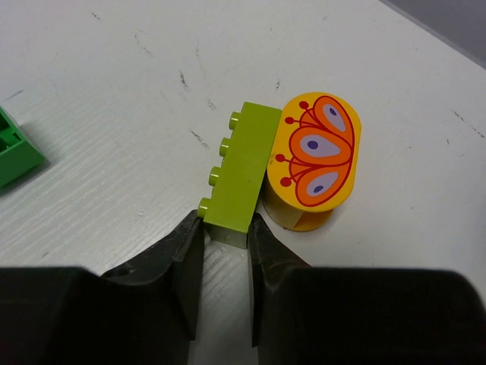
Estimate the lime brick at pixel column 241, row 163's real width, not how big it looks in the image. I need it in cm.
Somewhere near 2.2 cm.
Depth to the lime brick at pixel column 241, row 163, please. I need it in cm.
Estimated at 13.2 cm.
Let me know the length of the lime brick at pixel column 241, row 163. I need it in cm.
About 6.8 cm.
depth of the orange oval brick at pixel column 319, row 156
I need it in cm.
The orange oval brick at pixel column 319, row 156 sits about 13.3 cm away.
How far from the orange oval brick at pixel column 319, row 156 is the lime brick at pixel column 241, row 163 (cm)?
Just about 3.5 cm.
